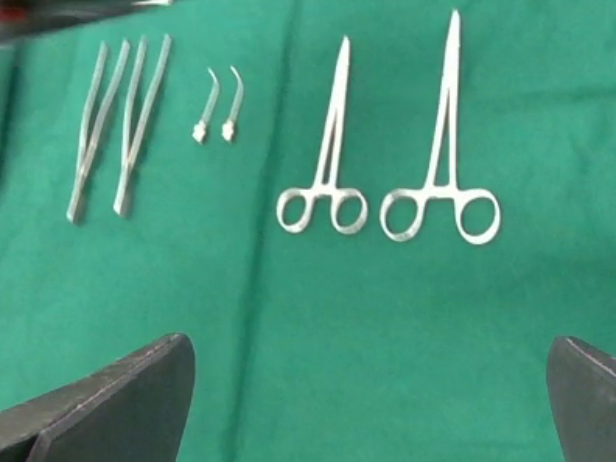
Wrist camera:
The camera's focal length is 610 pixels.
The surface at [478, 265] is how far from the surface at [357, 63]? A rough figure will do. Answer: 15 cm
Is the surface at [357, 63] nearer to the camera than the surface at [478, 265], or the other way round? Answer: the surface at [478, 265]
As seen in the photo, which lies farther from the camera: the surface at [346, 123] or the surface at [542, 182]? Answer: the surface at [346, 123]
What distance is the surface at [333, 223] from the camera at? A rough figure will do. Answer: 36 cm
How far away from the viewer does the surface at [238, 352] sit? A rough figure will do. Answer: 37 cm
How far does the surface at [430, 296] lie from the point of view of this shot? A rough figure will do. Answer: 33 cm
